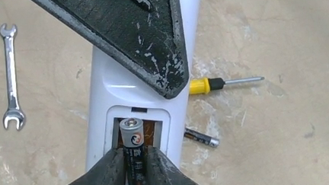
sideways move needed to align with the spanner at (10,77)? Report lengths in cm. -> 14.6 left
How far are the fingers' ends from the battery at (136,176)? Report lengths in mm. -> 9
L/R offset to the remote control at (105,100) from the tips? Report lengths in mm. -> 11 left
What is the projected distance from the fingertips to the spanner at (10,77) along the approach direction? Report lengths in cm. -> 20.0
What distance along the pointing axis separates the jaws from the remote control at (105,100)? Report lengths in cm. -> 1.3
